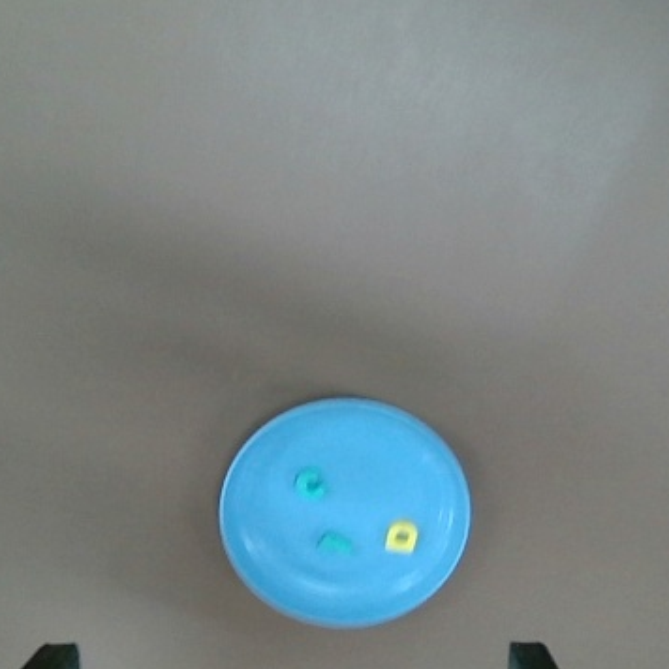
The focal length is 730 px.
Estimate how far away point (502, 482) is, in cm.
59.1
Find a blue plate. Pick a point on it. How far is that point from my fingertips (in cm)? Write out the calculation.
Where the fingertips would meet: at (296, 659), depth ≈ 16.4 cm
Blue plate: at (346, 497), depth ≈ 59.2 cm
Forward = object depth - fingertip depth = 59.2 - 16.4 = 42.8 cm
Right of the fingertips ≈ 1.4 cm
Down from the fingertips ≈ 2.9 cm
Straight-line distance = √(forward² + right² + down²) = √(42.8² + 1.4² + 2.9²) = 42.9 cm
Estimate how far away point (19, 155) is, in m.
0.518
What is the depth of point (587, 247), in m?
0.534
